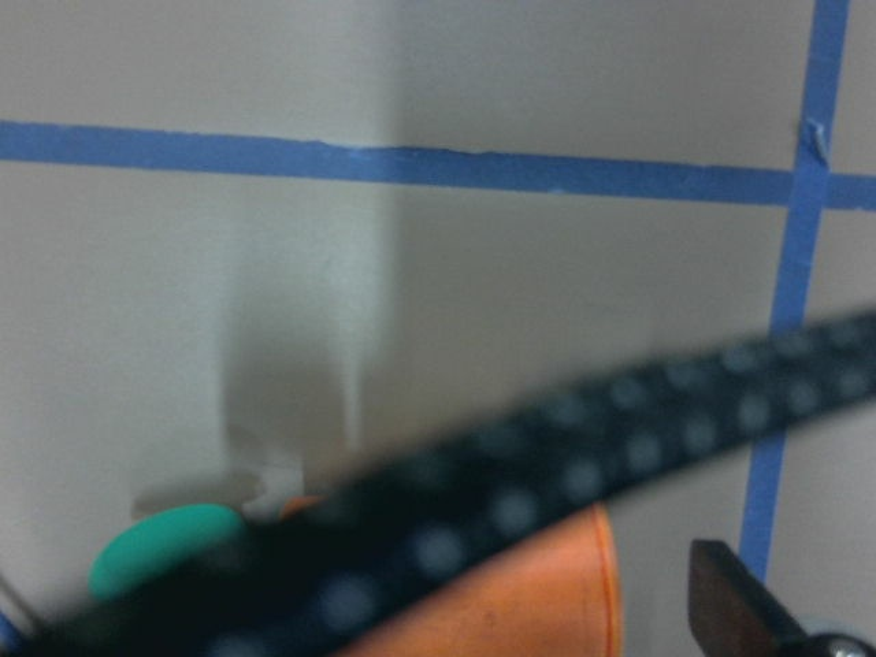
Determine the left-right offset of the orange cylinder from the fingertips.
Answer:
13 mm to the right
